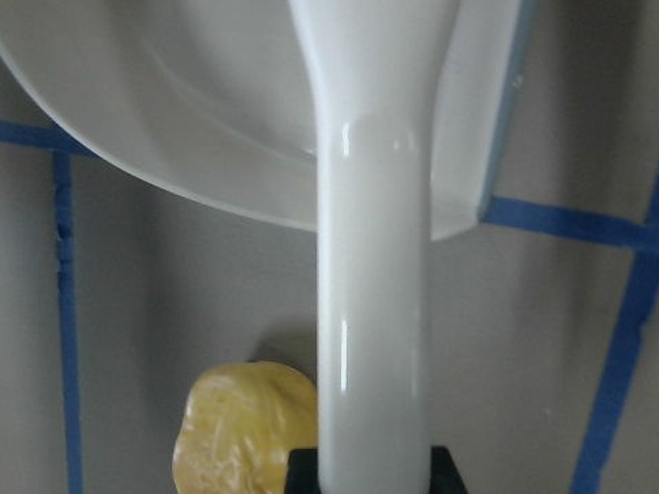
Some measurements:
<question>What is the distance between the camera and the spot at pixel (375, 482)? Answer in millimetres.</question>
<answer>125 millimetres</answer>
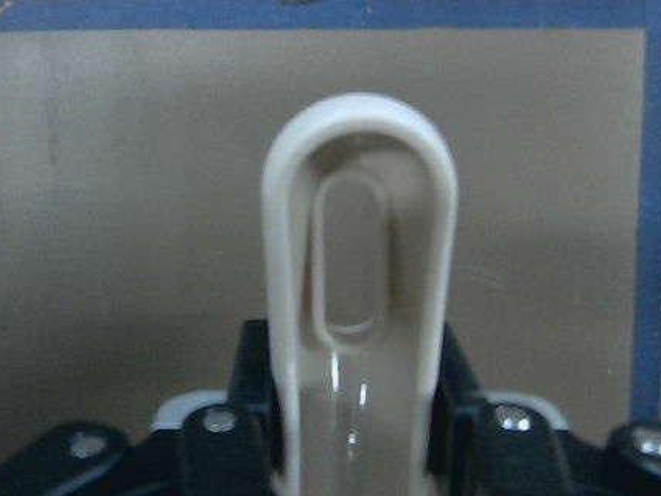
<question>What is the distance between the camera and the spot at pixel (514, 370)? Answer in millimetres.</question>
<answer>228 millimetres</answer>
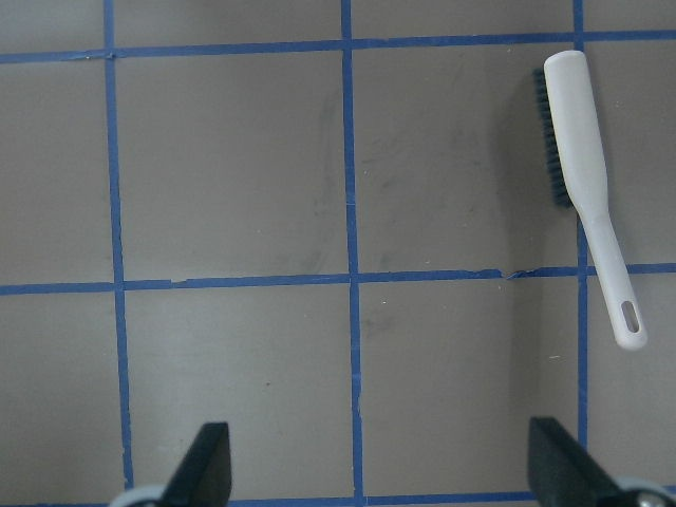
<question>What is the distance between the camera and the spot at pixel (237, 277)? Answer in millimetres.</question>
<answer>512 millimetres</answer>
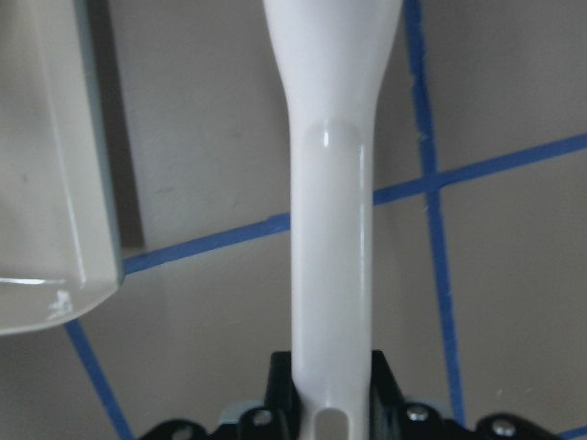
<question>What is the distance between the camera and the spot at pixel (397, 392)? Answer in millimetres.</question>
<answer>128 millimetres</answer>
